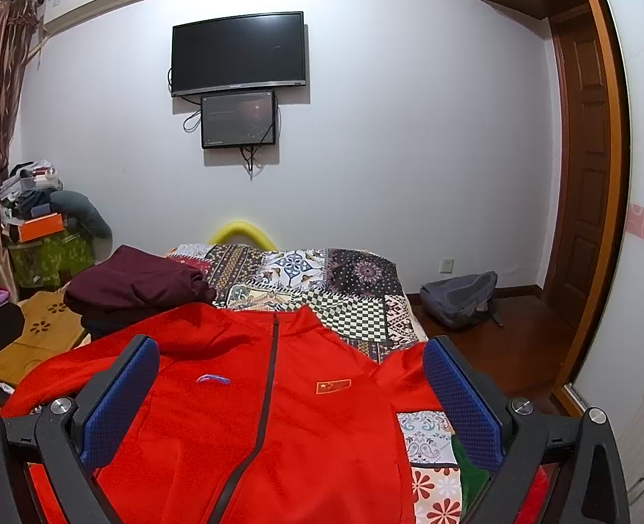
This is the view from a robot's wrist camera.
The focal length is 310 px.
Estimate the distance that separates pixel (494, 186) and pixel (383, 30).
Options: 0.9 ft | 7.6 ft | 1.9 ft | 3.8 ft
3.8 ft
Checking: how far is the grey backpack at pixel (461, 297) from my camera right now?
Options: 2.9 ft | 9.7 ft | 5.3 ft | 17.7 ft
5.3 ft
I need to know if pixel (383, 30) is closer than 1.8 ft to the camera.
Options: Yes | No
No
If I'm looking through this camera, how far away is pixel (494, 186)?
Options: 5.7 ft | 3.5 ft
5.7 ft
What distance separates pixel (101, 210) from the camera?
Options: 1.2 ft | 2.0 ft | 5.2 ft | 3.2 ft
5.2 ft
Between the grey backpack at pixel (461, 297) and pixel (101, 210), what's the distance?
Options: 7.3 ft | 13.1 ft
7.3 ft
Nearer to camera: pixel (26, 207), or pixel (404, 491)?
Options: pixel (404, 491) | pixel (26, 207)
pixel (404, 491)
Compute the depth of pixel (364, 83) in camera coordinates.
Options: 15.6 ft | 4.9 ft | 8.7 ft | 27.9 ft
4.9 ft
